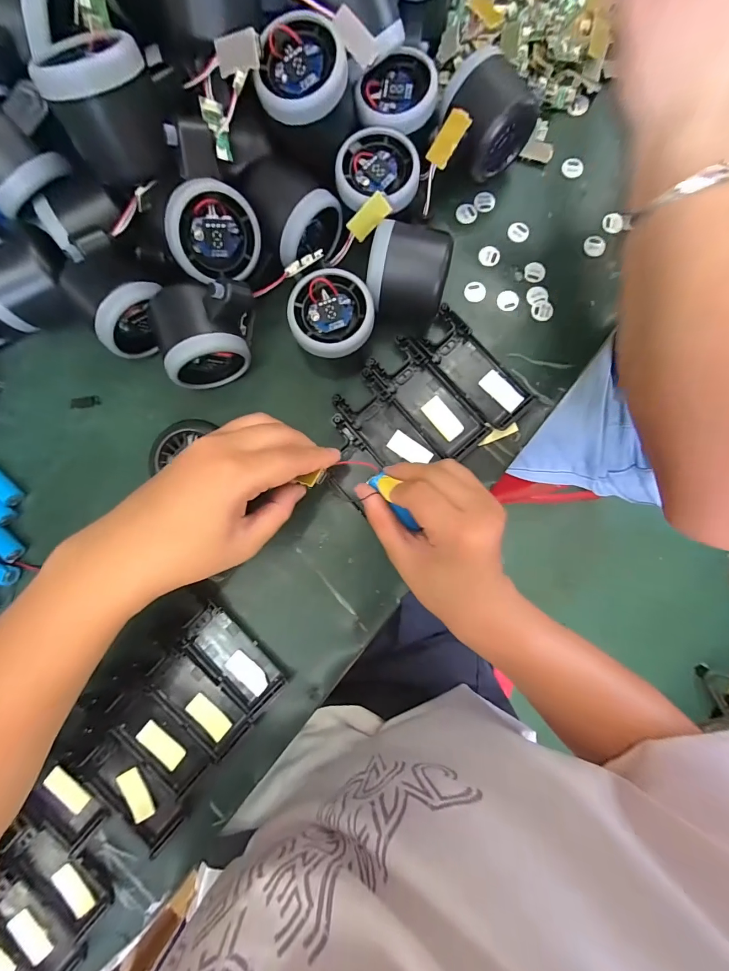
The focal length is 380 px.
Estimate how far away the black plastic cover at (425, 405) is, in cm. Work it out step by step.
Edges: (373, 363), (458, 457)
Real size: about 9.8 cm
Size in pixels = sqrt((458 - 373)^2 + (457 - 363)^2) = 127 px
Distance from the camera = focal length * real size / size in pixels = 380 * 9.8 / 127 = 29.3 cm
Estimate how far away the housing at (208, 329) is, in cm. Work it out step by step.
Edges: (197, 283), (197, 389)
Real size: about 7.6 cm
Size in pixels = 389 - 283 = 106 px
Distance from the camera = focal length * real size / size in pixels = 380 * 7.6 / 106 = 27.2 cm
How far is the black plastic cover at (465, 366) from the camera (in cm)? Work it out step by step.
Edges: (431, 325), (517, 419)
Real size: about 9.9 cm
Size in pixels = sqrt((517 - 431)^2 + (419 - 325)^2) = 127 px
Distance from the camera = focal length * real size / size in pixels = 380 * 9.9 / 127 = 29.6 cm
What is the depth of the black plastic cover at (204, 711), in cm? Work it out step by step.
Edges: (160, 664), (236, 741)
Real size: about 8.0 cm
Size in pixels = sqrt((236 - 160)^2 + (741 - 664)^2) = 108 px
Distance from the camera = focal length * real size / size in pixels = 380 * 8.0 / 108 = 28.1 cm
